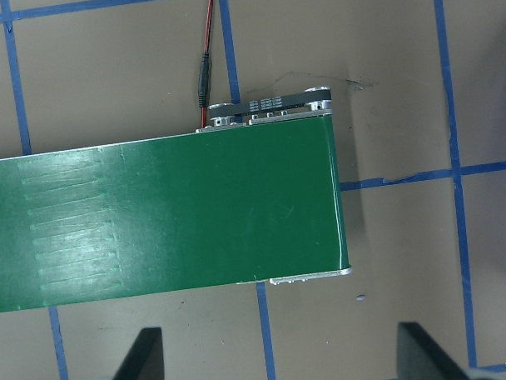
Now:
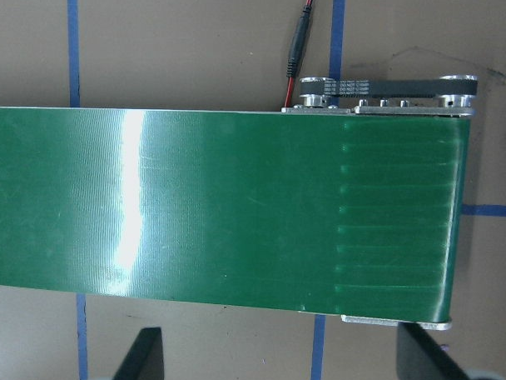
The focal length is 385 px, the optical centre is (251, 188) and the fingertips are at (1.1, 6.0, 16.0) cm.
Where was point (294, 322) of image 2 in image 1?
[240, 301]
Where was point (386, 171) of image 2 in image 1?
[281, 162]
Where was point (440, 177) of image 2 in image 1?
[319, 161]
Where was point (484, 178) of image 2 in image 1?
[361, 160]
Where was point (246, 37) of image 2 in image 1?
[163, 82]
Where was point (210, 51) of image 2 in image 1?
[135, 96]
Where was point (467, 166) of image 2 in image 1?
[337, 150]
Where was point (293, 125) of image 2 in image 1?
[206, 140]
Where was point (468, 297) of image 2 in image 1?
[371, 253]
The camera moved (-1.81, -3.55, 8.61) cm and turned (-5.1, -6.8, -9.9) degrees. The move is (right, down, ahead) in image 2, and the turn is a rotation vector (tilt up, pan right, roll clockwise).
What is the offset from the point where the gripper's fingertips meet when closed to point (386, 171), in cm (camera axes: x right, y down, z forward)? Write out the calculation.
Match in image 1: (281, 162)
Lens distortion: small
Corrected for the turn = (281, 162) rotated by (5.1, 6.8, 9.9) degrees = (335, 136)
Disparity in x = 335 − 386 = -51 px
Pixels from centre = 335 − 251 = 84 px
Depth = (focal length × move right − pixels from centre × move ahead) ÷ disparity = (385 × (-1.81) − 84 × 8.61) ÷ (-51) = (-696.85 − 723.24) ÷ (-51) = -1420.09 ÷ (-51) = 27.8 cm
Right of the camera = (x − centre x) × depth ÷ focal length = (386 − 251) × 27.8 ÷ 385 = 9.7 cm
Down from the camera = (y − centre y) × depth ÷ focal length = (171 − 188) × 27.8 ÷ 385 = -1.2 cm
From the fingertips = (right, down, depth) − fingertips = (9.7, -1.2, 27.8) − (1.1, 6.0, 16.0) = (8.6, -7.2, 11.8) cm
Between the fingers? no
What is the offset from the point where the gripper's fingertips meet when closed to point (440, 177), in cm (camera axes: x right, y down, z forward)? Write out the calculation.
Match in image 1: (319, 161)
Lens distortion: small
Corrected for the turn = (319, 161) rotated by (5.1, 6.8, 9.9) degrees = (375, 142)
Disparity in x = 375 − 440 = -65 px
Pixels from centre = 375 − 251 = 124 px
Depth = (focal length × move right − pixels from centre × move ahead) ÷ disparity = (385 × (-1.81) − 124 × 8.61) ÷ (-65) = (-696.85 − 1067.64) ÷ (-65) = -1764.49 ÷ (-65) = 27.1 cm
Right of the camera = (x − centre x) × depth ÷ focal length = (440 − 251) × 27.1 ÷ 385 = 13.3 cm
Down from the camera = (y − centre y) × depth ÷ focal length = (177 − 188) × 27.1 ÷ 385 = -0.8 cm
From the fingertips = (right, down, depth) − fingertips = (13.3, -0.8, 27.1) − (1.1, 6.0, 16.0) = (12.2, -6.8, 11.1) cm
Between the fingers? no
